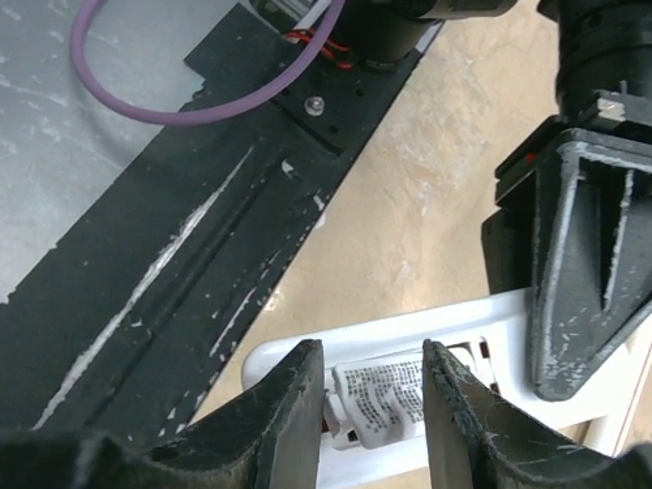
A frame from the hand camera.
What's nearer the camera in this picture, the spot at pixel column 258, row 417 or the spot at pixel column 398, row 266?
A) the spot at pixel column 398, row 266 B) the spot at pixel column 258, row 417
B
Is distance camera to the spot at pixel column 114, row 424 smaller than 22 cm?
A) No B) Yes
A
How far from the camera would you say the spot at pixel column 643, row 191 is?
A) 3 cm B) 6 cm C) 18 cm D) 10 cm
C
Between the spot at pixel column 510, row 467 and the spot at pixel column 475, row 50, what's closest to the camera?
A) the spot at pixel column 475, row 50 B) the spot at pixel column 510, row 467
B
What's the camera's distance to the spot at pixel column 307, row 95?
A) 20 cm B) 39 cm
B
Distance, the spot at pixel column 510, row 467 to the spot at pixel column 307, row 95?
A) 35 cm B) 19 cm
A
